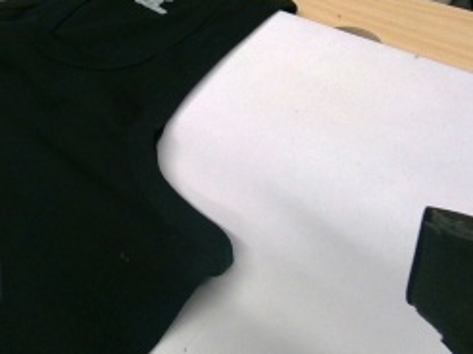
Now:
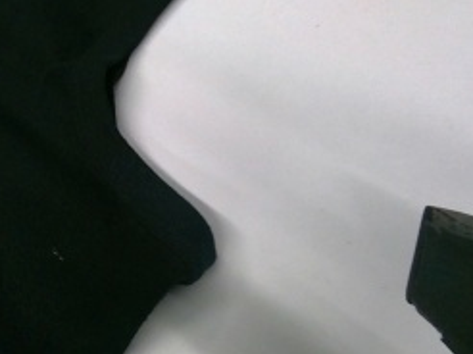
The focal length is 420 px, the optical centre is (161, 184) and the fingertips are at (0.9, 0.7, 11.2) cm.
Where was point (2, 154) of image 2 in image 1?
[75, 190]
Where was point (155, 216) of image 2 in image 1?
[192, 232]
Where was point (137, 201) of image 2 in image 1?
[179, 222]
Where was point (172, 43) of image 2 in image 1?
[196, 116]
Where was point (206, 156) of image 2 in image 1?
[224, 195]
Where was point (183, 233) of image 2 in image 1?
[212, 241]
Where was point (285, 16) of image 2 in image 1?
[275, 102]
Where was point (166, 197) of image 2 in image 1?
[199, 218]
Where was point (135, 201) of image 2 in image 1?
[177, 222]
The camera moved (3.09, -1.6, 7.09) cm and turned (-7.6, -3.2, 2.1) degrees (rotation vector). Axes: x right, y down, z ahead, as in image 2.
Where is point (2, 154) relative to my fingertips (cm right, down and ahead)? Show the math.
Match in image 1: (75, 190)
Lens distortion: small
Corrected for the turn = (75, 190) rotated by (7.6, 3.2, -2.1) degrees = (98, 137)
Disparity in x = 98 - 2 = 96 px
Pixels from centre = 98 - 161 = -63 px
Depth = (focal length * move right - pixels from centre * move ahead) / disparity = (420 * 3.09 - (-63) * 7.09) / 96 = (1297.8 - (-446.67)) / 96 = 1744.47 / 96 = 18.2 cm
Right of the camera = (x - centre x) * depth / focal length = (2 - 161) * 18.2 / 420 = -6.9 cm
Down from the camera = (y - centre y) * depth / focal length = (154 - 184) * 18.2 / 420 = -1.3 cm
From the fingertips = (right, down, depth) - fingertips = (-6.9, -1.3, 18.2) - (0.9, 0.7, 11.2) = (-7.8, -2.0, 7.0) cm
Is that point where the fingertips would close? no
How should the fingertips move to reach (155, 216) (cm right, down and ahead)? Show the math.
Match in image 1: (192, 232)
Lens distortion: small
Corrected for the turn = (192, 232) rotated by (7.6, 3.2, -2.1) degrees = (216, 175)
Disparity in x = 216 - 155 = 61 px
Pixels from centre = 216 - 161 = 55 px
Depth = (focal length * move right - pixels from centre * move ahead) / disparity = (420 * 3.09 - 55 * 7.09) / 61 = (1297.8 - 389.95) / 61 = 907.85 / 61 = 14.9 cm
Right of the camera = (x - centre x) * depth / focal length = (155 - 161) * 14.9 / 420 = -0.2 cm
Down from the camera = (y - centre y) * depth / focal length = (216 - 184) * 14.9 / 420 = 1.1 cm
From the fingertips = (right, down, depth) - fingertips = (-0.2, 1.1, 14.9) - (0.9, 0.7, 11.2) = (-1.1, 0.4, 3.7) cm
Is that point where the fingertips would close? no
